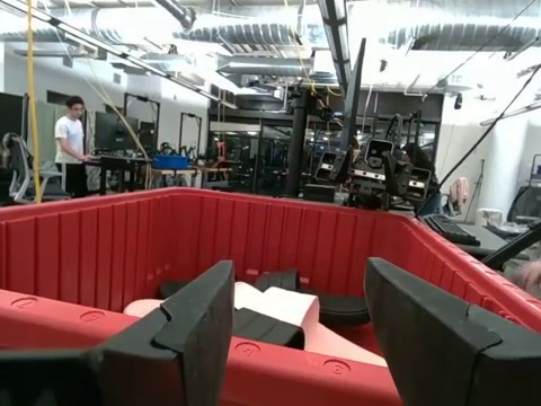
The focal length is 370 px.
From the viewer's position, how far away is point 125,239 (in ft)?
1.741

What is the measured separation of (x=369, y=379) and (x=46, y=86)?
653.0 centimetres

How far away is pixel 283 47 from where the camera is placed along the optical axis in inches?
188.79

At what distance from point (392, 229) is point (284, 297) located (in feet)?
0.725

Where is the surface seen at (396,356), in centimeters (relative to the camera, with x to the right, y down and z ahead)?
(3.0, 3.6, 8.6)

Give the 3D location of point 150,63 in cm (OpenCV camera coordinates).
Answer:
(-184.1, -213.0, 554.6)

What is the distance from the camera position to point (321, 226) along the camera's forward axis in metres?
0.645

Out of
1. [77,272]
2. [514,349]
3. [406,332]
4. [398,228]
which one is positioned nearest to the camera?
[514,349]

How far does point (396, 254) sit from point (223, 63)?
557.7 centimetres

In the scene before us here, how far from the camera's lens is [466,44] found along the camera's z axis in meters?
3.956

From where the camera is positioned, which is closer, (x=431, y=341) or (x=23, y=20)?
(x=431, y=341)

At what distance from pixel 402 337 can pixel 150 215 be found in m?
0.562

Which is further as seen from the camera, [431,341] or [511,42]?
[511,42]

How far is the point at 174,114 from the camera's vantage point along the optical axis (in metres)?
5.935

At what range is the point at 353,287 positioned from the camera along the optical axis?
636 mm

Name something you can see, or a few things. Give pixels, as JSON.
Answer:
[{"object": "person", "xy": [72, 144]}]

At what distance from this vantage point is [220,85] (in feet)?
19.218

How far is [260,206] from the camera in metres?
0.667
